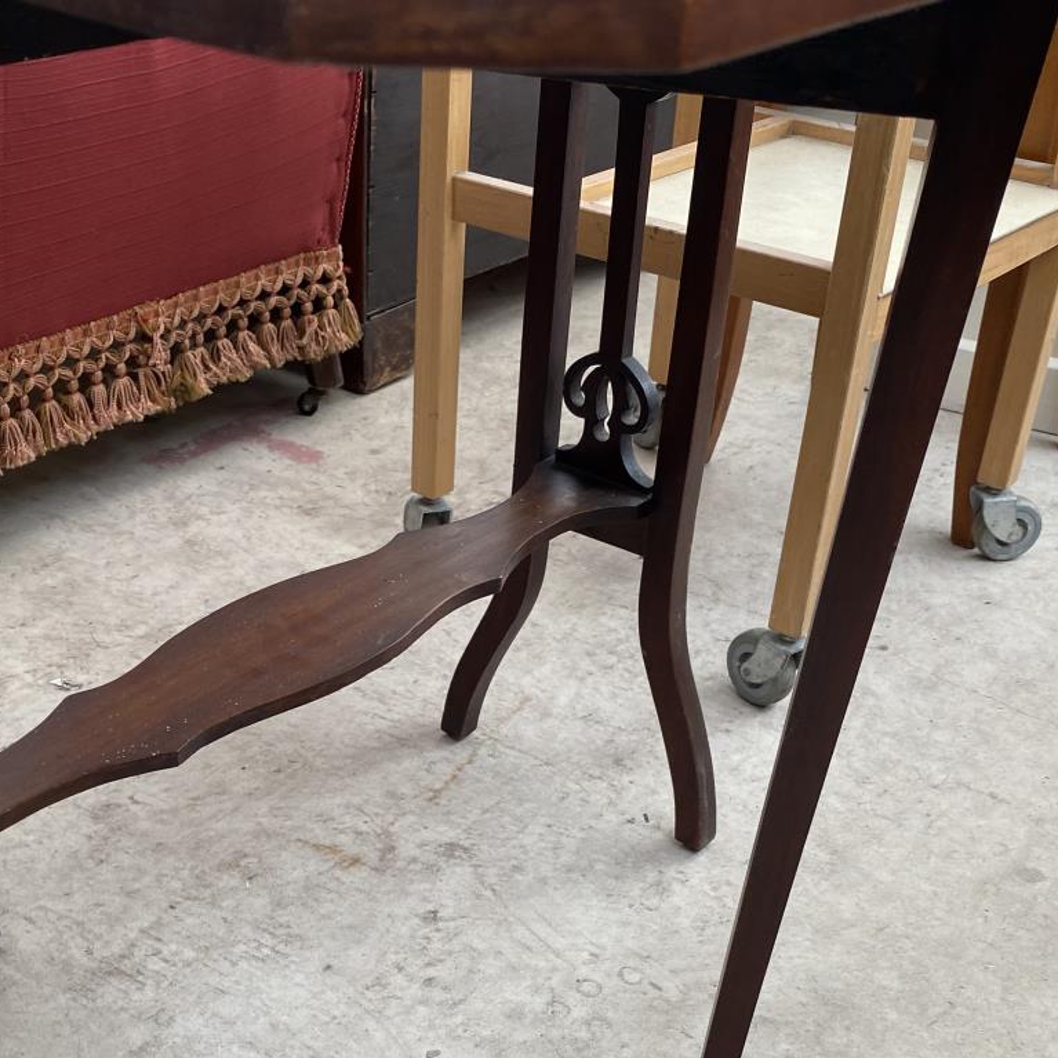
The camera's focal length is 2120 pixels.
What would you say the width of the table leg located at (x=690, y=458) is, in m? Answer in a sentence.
The estimated width of the table leg located at (x=690, y=458) is 0.032 metres.
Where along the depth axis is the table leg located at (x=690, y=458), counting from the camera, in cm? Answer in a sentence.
The distance from the camera to the table leg located at (x=690, y=458) is 139.0 centimetres.
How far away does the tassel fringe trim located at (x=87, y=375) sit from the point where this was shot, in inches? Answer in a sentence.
The range from the camera to the tassel fringe trim located at (x=87, y=375) is 74.0 inches.
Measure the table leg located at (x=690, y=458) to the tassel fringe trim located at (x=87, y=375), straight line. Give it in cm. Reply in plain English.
Straight-line distance, the table leg located at (x=690, y=458) to the tassel fringe trim located at (x=87, y=375): 69.6 centimetres.
